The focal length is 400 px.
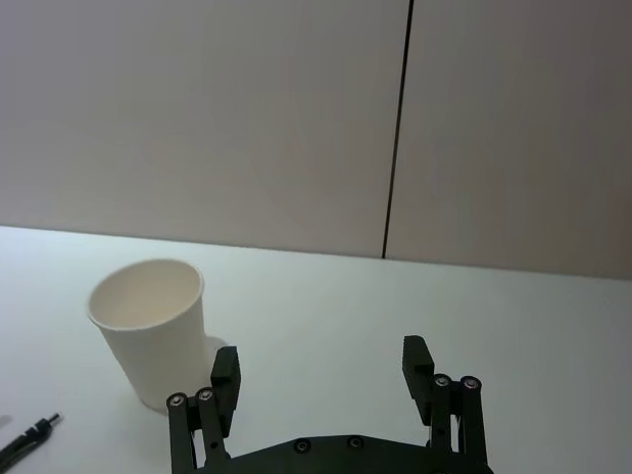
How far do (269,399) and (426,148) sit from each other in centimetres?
32.9

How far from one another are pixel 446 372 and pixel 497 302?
13.4 cm

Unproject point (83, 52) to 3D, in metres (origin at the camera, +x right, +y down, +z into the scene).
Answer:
(-0.286, -0.227, 0.485)

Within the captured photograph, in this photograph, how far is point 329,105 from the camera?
1.528ft

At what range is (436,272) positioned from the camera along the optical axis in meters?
0.551

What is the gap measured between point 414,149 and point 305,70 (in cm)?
15.4

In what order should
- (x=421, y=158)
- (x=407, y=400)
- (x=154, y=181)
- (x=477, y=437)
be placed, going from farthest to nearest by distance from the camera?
(x=154, y=181)
(x=421, y=158)
(x=407, y=400)
(x=477, y=437)

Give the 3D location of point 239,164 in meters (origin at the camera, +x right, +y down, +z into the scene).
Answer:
(-0.101, -0.095, 0.529)

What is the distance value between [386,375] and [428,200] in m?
0.217

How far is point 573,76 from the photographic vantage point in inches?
15.90

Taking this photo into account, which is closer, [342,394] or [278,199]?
[342,394]

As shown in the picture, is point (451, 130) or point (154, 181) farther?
point (154, 181)

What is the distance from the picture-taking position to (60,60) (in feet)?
1.627

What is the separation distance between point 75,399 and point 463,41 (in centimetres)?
53.9

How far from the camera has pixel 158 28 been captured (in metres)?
0.454

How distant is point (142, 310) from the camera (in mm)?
368

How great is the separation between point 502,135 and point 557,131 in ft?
0.182

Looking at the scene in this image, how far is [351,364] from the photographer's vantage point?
0.451 meters

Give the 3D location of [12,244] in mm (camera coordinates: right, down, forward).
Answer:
(-472, 12, 614)

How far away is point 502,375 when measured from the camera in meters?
0.438

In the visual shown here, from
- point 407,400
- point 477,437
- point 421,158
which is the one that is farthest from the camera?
point 421,158

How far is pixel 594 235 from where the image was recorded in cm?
48.9

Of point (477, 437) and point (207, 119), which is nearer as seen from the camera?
point (477, 437)
